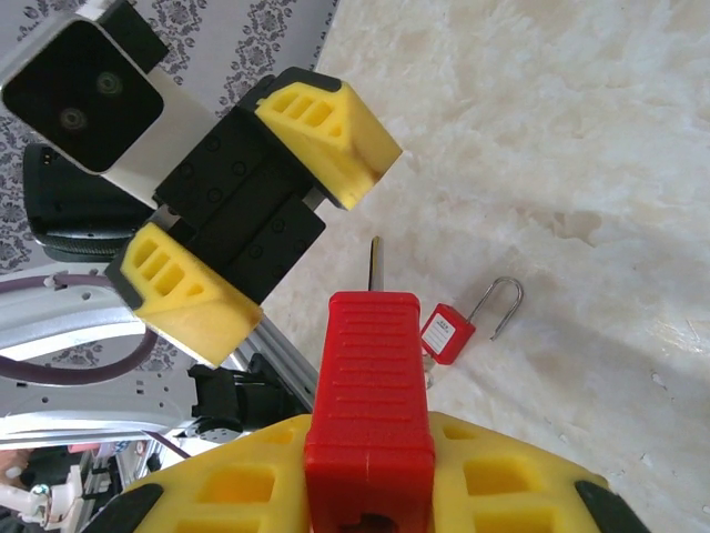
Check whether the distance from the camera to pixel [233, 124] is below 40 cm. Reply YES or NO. YES
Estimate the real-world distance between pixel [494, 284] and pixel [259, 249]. 0.261 m
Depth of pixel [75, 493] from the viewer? 1.204 m
